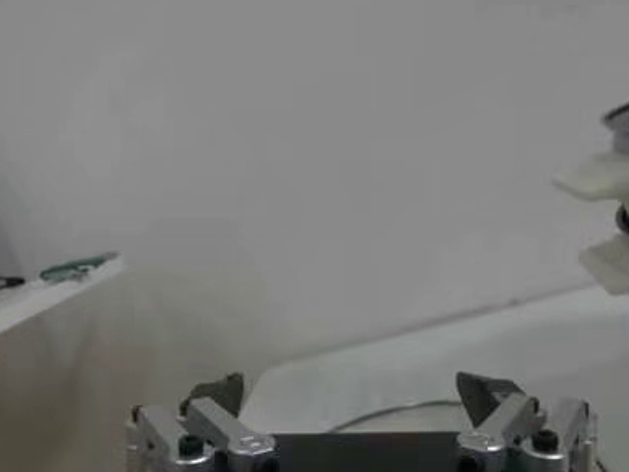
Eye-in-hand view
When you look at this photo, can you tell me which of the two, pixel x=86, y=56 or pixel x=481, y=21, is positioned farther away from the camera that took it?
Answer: Pixel x=86, y=56
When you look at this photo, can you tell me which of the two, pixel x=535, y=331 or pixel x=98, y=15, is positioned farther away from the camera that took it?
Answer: Pixel x=98, y=15
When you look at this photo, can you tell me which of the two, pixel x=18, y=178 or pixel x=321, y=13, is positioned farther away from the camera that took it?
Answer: Pixel x=18, y=178
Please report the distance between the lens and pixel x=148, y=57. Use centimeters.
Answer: 69.8 cm
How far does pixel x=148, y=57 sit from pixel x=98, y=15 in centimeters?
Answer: 8.6 cm
